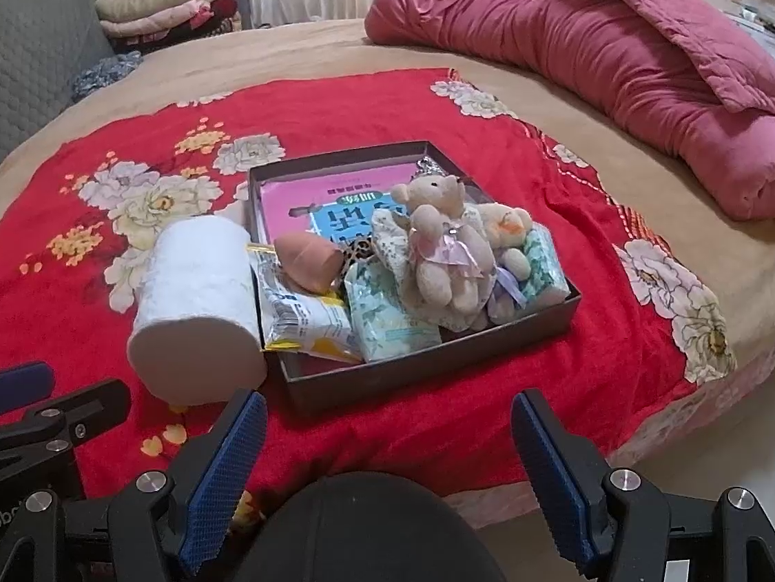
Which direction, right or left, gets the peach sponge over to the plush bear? Right
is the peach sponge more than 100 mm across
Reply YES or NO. NO
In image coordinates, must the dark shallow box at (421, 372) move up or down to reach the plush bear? Up
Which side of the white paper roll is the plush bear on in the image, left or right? Right
